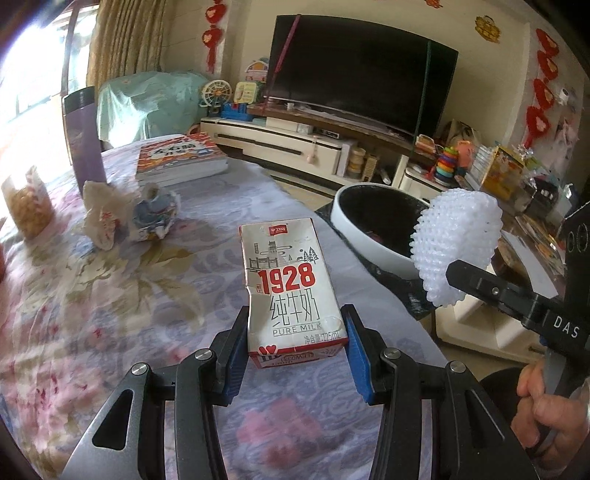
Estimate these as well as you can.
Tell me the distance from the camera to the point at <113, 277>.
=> ~17 cm
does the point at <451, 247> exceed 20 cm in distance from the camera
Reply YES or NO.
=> NO
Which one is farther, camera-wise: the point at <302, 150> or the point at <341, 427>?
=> The point at <302, 150>
